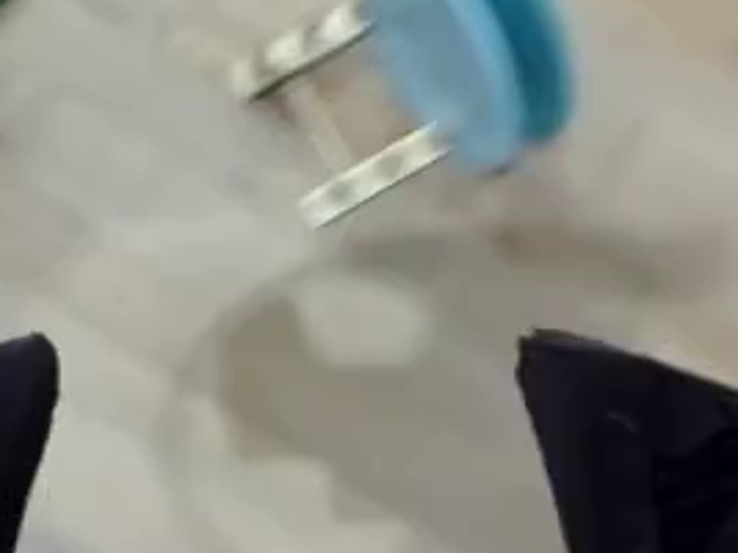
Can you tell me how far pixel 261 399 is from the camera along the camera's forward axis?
0.481 m

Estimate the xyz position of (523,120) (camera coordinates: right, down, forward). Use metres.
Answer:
(0.061, -0.062, 0.409)

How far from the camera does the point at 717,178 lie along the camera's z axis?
495 millimetres

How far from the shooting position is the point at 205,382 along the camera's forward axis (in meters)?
0.479

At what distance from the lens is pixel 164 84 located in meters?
0.474

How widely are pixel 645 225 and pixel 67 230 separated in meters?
0.274

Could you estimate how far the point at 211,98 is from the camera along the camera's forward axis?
0.476 m

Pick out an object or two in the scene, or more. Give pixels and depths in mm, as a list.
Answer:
- rack (344, 114): 481 mm

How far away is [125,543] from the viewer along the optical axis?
18.84 inches

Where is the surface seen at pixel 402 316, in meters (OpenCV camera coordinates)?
(0.015, 0.019, 0.485)

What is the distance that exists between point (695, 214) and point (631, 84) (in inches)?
2.70

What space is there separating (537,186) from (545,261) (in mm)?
36

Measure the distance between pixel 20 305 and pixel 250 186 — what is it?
12.4 centimetres

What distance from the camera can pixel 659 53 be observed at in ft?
1.614

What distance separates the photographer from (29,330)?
47.2cm
